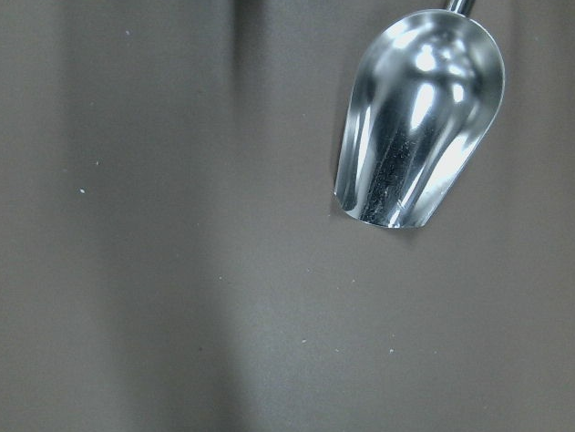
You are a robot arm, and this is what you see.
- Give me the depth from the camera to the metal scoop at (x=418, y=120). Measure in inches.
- It's 11.3 inches away.
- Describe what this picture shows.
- A shiny metal scoop lies on a plain grey-brown surface with a few small pale specks and soft shadows.
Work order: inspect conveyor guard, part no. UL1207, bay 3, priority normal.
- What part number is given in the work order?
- The part number is UL1207.
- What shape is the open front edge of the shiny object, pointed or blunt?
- Blunt and nearly straight
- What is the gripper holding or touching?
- No gripper can be clearly seen in the photo, so nothing is visibly being held or touched by one.
